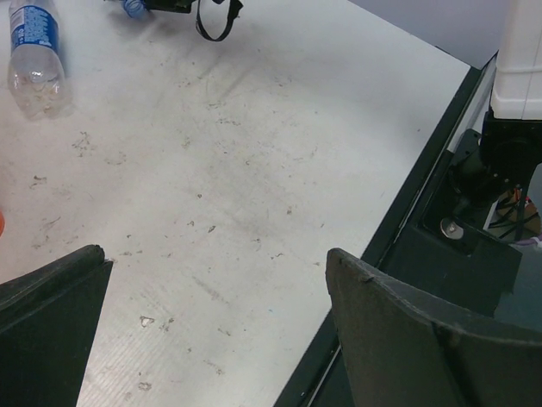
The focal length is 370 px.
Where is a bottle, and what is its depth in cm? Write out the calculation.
Position in the image: (37, 85)
Opposite edges: (10, 62), (57, 54)
Span in pixels = sqrt((57 - 10)^2 + (62 - 54)^2) = 48 px
Physical span ≈ 5.5 cm
Distance = focal length * physical span / span in pixels = 370 * 5.5 / 48 = 42.4 cm
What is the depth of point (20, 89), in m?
0.427
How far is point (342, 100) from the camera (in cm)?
54.3
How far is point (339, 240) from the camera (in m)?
0.439
